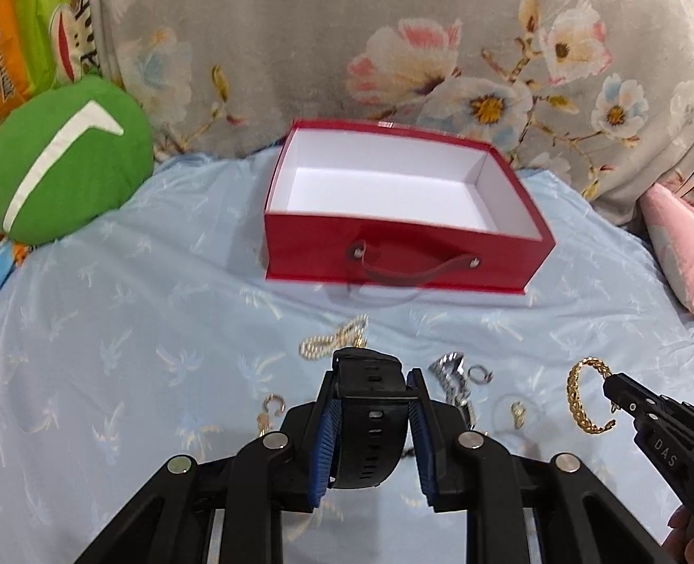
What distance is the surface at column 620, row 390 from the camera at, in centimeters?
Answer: The surface at column 620, row 390 sits about 15.6 cm away.
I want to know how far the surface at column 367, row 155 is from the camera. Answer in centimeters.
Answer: The depth is 49.7 cm.
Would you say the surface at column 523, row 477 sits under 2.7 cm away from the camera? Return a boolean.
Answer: false
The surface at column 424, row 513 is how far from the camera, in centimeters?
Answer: I'd say 18.7 cm.
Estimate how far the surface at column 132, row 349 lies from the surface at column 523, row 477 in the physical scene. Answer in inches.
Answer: Approximately 12.8 in.
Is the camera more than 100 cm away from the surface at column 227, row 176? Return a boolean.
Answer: false
